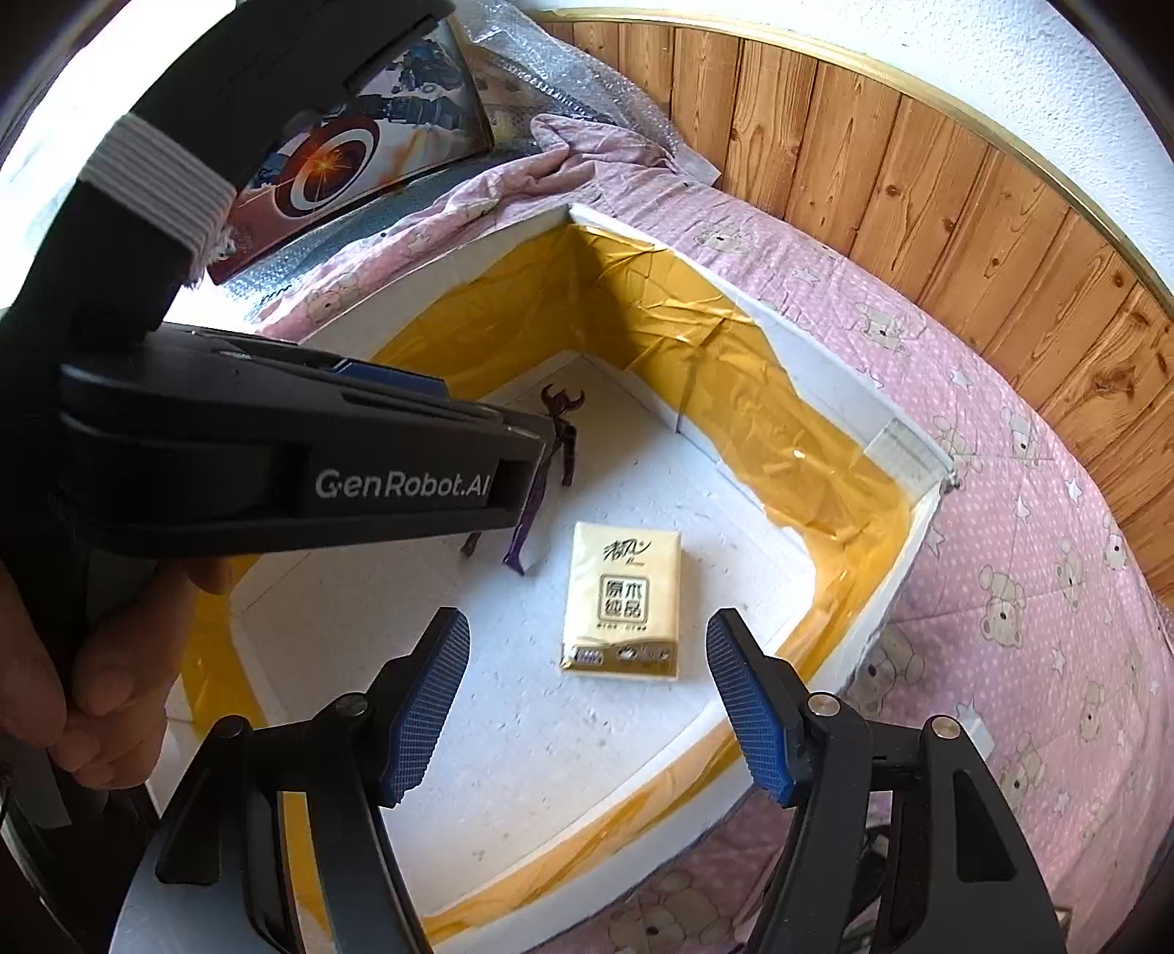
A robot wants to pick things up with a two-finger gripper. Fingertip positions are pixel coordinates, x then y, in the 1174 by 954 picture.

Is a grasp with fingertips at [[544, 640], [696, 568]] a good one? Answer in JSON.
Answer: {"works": true}

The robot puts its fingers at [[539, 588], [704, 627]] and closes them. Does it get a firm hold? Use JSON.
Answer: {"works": false, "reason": "blocked"}

